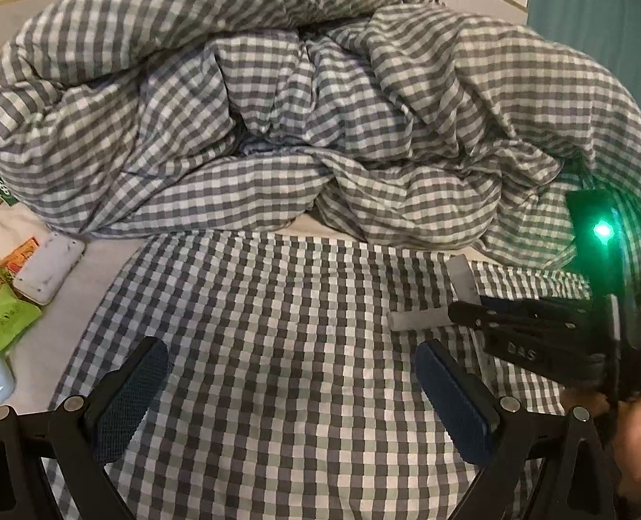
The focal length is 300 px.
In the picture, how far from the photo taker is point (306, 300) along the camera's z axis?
30.5 cm

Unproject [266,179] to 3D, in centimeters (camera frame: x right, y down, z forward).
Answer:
(-5.9, -9.0, 32.4)

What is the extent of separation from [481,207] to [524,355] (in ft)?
0.89

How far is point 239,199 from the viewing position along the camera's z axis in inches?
12.90

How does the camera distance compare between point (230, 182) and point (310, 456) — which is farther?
point (230, 182)

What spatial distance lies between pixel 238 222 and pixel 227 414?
8.55 inches

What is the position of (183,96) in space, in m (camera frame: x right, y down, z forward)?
(-0.141, -0.175, 0.262)

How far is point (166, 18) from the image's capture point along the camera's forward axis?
0.556 ft

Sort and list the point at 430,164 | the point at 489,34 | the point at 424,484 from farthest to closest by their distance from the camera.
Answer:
the point at 430,164
the point at 489,34
the point at 424,484

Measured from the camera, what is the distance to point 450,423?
0.08 metres

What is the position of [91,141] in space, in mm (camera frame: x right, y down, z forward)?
(-217, -115, 211)

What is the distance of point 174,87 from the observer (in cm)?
25.2

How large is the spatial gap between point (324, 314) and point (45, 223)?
17.33 inches

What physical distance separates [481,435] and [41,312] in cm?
37.4

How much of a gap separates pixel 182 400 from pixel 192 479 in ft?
0.22

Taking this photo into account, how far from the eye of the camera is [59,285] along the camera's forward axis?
252 mm

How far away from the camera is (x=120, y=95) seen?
223 millimetres

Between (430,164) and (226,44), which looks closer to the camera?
(226,44)

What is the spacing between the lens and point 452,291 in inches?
13.15

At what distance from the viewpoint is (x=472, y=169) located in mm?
328

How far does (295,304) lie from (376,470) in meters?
0.18

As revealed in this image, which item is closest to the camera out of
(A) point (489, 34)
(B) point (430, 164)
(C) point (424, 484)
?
(C) point (424, 484)

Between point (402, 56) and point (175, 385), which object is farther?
point (402, 56)
